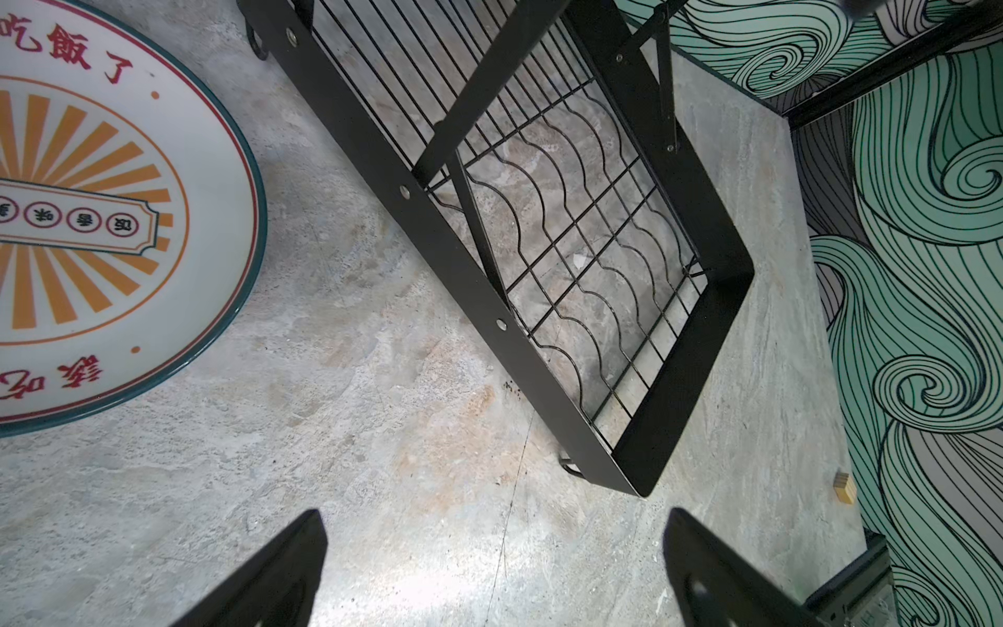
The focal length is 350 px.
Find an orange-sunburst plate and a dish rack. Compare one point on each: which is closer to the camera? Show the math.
Orange-sunburst plate: at (133, 194), depth ≈ 19.0 cm
Dish rack: at (548, 160), depth ≈ 31.9 cm
Comparison: 19.0 < 31.9
Closer to the camera: orange-sunburst plate
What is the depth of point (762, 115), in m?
0.608
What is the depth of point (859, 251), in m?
0.626
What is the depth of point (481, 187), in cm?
28.0
